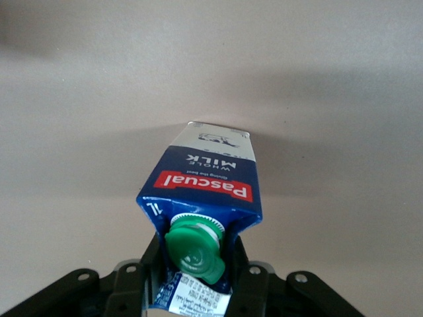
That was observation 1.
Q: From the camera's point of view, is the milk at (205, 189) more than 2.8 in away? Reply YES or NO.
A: YES
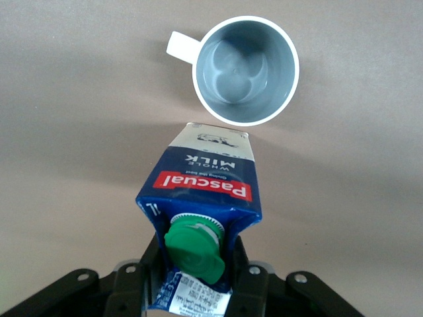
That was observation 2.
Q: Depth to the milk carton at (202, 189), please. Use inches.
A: approx. 5.7 in
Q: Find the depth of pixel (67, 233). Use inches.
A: approx. 14.2 in
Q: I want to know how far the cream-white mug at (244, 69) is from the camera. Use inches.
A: approx. 11.3 in
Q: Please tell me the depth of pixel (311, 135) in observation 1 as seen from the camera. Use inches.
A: approx. 12.3 in
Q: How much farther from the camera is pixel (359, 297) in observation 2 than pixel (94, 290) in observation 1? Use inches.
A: 11.7 in
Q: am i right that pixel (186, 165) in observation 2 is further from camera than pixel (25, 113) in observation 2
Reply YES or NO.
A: NO
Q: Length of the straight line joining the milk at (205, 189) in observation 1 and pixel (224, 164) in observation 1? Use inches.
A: approx. 1.5 in
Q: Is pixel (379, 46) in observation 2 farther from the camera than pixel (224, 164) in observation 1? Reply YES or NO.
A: YES
